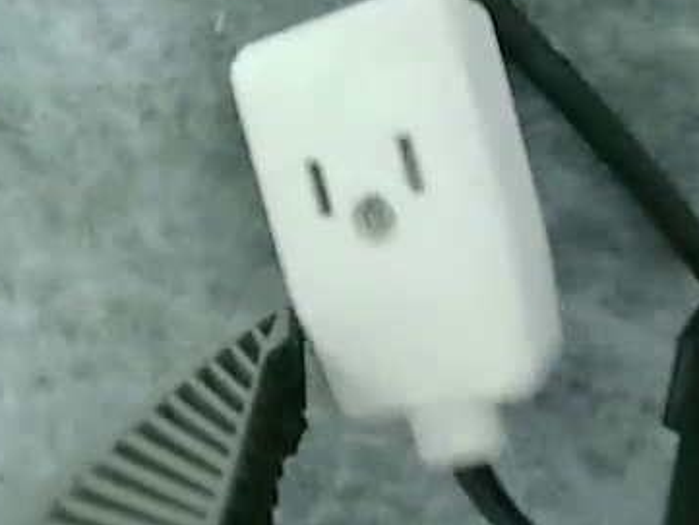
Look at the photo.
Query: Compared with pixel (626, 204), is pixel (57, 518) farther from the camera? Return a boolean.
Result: false
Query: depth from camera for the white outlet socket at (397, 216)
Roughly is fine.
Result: 11 centimetres
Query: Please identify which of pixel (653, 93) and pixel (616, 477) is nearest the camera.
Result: pixel (653, 93)
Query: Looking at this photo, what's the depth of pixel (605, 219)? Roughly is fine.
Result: 13 centimetres
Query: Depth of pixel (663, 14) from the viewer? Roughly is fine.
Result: 12 centimetres
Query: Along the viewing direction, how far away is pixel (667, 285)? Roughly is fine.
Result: 14 centimetres
